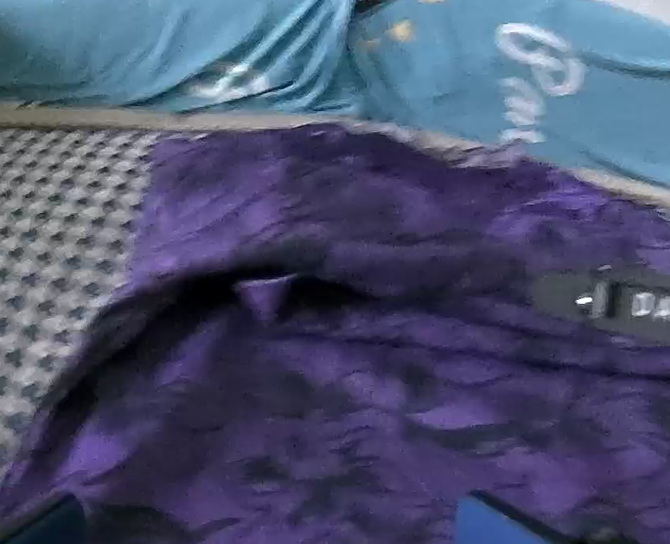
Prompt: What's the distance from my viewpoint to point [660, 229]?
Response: The depth is 0.416 m.

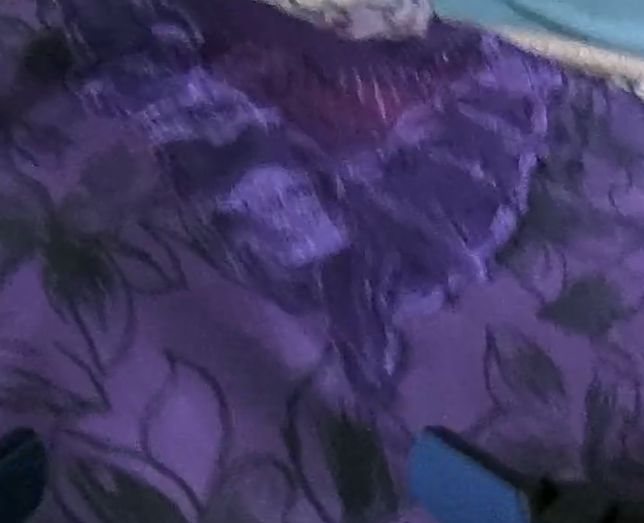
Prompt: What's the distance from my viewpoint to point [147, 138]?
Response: The depth is 0.244 m.

